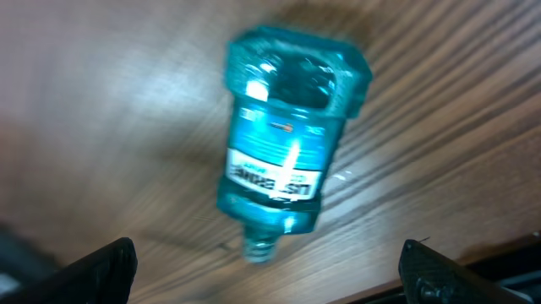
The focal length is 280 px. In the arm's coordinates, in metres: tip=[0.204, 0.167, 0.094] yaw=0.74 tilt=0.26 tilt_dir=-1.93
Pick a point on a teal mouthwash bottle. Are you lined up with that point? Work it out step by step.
Teal mouthwash bottle: pixel (299, 75)
Where the gripper would land: (298, 148)
Gap right in the image ≈ -0.002 m
Gap up in the image ≈ 0.041 m
Image right, in the arm's axes = (cos(yaw), sin(yaw)) = (cos(0.74), sin(0.74)) = (0.738, 0.674)
Image up, in the arm's axes = (-sin(yaw), cos(yaw)) = (-0.674, 0.738)
Move = gap right * image right + gap up * image up = -0.002 * (0.738, 0.674) + 0.041 * (-0.674, 0.738) = (-0.029, 0.029) m
New position = tip + move = (0.204, 0.167) + (-0.029, 0.029) = (0.175, 0.196) m
Distance to move = sqrt((-0.029)^2 + 0.029^2) = 0.041 m
Lined up (within 0.02 m)? 0.041 >= 0.02, so no
